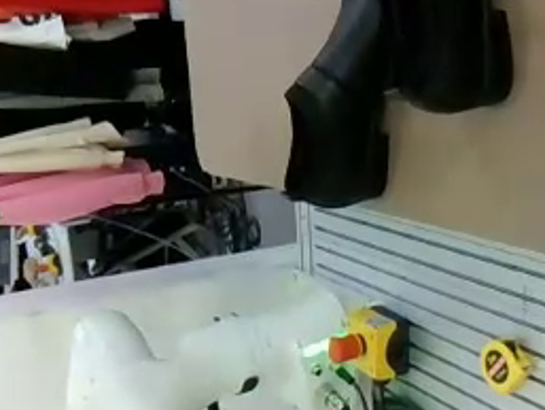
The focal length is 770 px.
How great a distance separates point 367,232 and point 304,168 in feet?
1.197

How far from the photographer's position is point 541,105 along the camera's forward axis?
56.8 cm

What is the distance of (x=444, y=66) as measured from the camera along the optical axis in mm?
564

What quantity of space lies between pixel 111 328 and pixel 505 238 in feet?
2.011

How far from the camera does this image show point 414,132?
2.365 ft

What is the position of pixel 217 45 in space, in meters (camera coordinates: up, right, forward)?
(0.233, -0.082, 1.109)

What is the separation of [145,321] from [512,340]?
150.7cm

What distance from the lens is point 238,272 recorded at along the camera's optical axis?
7.617 feet

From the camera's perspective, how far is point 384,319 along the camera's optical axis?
3.340 feet

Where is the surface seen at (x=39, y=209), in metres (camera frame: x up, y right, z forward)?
(-0.006, -0.635, 2.030)

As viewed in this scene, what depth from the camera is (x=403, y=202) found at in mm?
756

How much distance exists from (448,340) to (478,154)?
14.65 inches

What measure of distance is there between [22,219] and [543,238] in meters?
1.686

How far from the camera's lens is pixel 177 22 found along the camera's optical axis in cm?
221.4

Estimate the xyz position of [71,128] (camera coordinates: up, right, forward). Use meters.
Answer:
(0.209, -0.544, 2.025)

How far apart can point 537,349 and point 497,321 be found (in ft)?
0.221

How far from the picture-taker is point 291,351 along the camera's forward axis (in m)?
1.092

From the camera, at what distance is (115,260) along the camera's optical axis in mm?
3855
